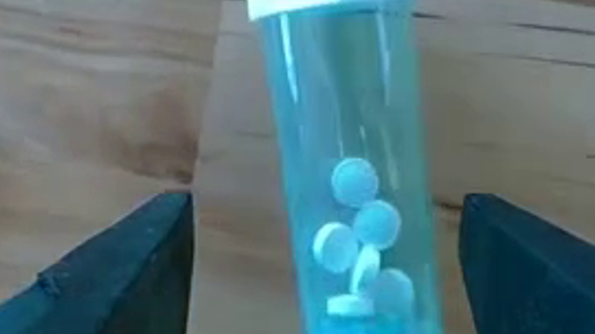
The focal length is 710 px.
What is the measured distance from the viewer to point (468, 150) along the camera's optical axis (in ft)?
0.419

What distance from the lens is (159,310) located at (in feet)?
0.271

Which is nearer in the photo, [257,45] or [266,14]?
[266,14]

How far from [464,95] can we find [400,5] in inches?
0.98

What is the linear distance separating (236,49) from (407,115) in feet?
0.120

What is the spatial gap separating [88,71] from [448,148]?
0.231ft

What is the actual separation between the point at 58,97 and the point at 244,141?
3.9 centimetres

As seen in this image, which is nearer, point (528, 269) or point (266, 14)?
point (528, 269)

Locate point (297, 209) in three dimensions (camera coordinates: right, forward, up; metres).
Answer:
(0.000, 0.119, -0.007)

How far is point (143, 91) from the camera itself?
5.37 inches

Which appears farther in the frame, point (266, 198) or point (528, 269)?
point (266, 198)

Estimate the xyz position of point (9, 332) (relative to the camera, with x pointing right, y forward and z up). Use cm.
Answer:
(-2.5, 6.3, -1.5)

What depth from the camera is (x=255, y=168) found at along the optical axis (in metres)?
0.135

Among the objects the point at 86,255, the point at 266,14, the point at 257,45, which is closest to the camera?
the point at 86,255

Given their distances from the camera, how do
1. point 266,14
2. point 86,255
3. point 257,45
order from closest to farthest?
point 86,255
point 266,14
point 257,45

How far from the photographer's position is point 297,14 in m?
0.109

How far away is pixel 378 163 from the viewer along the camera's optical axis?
0.373 ft

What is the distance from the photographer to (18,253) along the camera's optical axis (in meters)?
0.146

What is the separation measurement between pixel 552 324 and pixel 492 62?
0.184 feet

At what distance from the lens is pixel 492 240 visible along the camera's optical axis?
0.095 m

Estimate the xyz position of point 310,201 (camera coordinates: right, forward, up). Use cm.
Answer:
(0.2, 11.7, -0.5)

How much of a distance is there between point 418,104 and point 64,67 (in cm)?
6.9

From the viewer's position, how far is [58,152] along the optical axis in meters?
0.141
